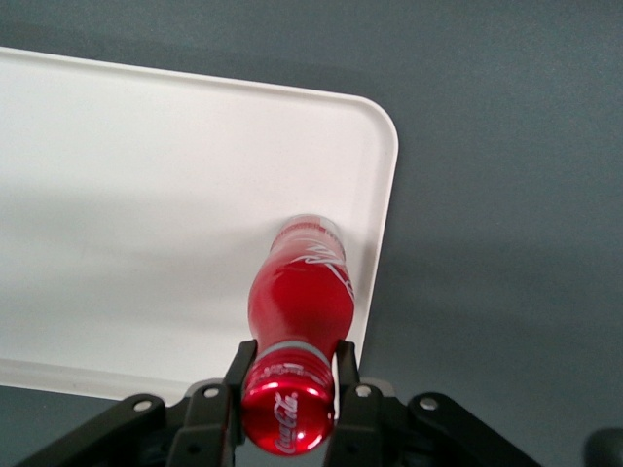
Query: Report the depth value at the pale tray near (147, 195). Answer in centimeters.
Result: Estimated at 29 centimeters.
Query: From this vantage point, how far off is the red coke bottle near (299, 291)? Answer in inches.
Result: 7 inches.
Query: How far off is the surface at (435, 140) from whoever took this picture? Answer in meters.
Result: 0.28 meters from the camera.
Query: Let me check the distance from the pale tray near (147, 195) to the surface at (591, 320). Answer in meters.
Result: Just about 0.38 meters.
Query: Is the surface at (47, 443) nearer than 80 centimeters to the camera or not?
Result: yes
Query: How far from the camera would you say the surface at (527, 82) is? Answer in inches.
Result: Approximately 11 inches.
